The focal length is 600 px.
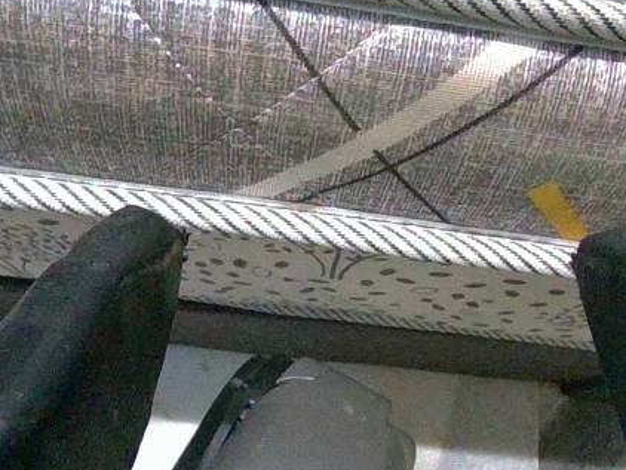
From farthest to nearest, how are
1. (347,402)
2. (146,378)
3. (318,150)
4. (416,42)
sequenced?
1. (347,402)
2. (318,150)
3. (416,42)
4. (146,378)

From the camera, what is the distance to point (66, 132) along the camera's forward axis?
0.502 feet

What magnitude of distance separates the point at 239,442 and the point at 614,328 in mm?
137

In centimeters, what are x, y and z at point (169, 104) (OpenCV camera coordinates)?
(-3.4, -3.1, 14.4)

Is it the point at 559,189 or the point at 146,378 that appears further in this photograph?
the point at 559,189

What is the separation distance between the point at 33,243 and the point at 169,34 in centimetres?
11.7

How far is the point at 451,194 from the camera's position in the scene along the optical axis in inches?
6.27

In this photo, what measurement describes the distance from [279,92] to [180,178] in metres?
0.041

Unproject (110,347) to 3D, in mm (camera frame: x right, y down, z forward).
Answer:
(-23, 13, 70)

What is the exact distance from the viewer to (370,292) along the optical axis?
0.228 m

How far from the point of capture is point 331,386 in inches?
9.22

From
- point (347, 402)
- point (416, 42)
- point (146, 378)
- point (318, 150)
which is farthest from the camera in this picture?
point (347, 402)

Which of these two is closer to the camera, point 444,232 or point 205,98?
point 205,98

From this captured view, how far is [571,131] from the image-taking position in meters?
0.139

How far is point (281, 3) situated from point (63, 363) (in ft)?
0.311

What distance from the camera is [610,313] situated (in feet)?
0.292

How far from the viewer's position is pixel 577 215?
6.41 inches

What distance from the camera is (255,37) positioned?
0.132 m

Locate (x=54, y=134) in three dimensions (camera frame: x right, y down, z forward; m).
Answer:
(-0.065, -0.025, 0.154)

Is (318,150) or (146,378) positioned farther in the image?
(318,150)

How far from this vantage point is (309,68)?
13.5cm

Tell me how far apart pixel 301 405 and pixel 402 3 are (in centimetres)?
14.5

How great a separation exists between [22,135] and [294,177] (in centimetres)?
6.9
